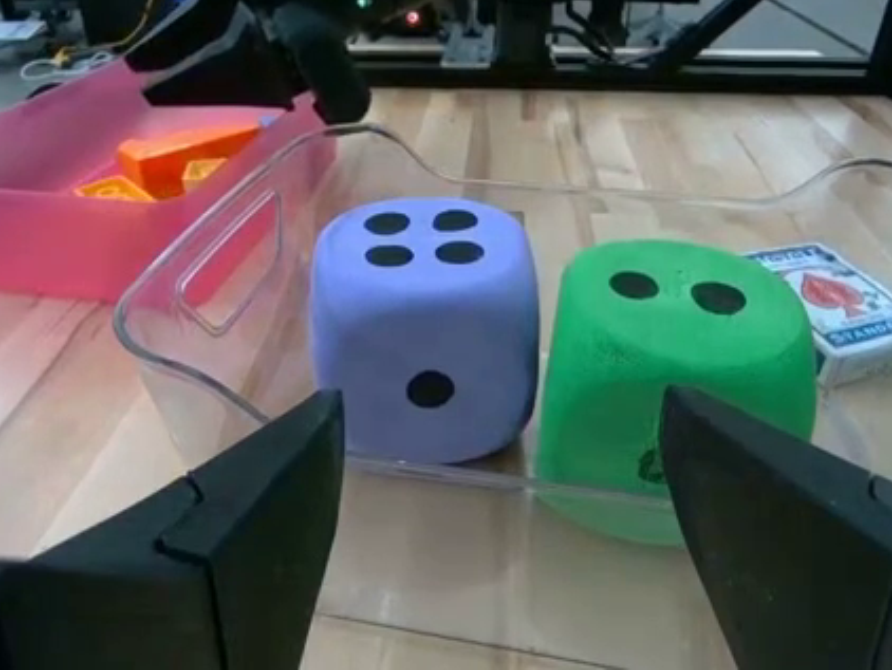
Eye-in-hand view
### Pulled directly away from the camera, would the orange brick at (x=155, y=159) lead the way ahead of the purple die at (x=423, y=303)?
Yes.

### Advising a photographer using on-camera flash on two matching objects: which risks being underexposed, the orange brick at (x=155, y=159) or the purple die at (x=423, y=303)?
The orange brick.

### Should I advise someone starting from the purple die at (x=423, y=303) to search to the right in the image for the orange brick at (x=155, y=159)?
No.

### If the purple die at (x=423, y=303) tows the orange brick at (x=155, y=159) behind it, which way is the pair heading in the image, right or left?
Right.

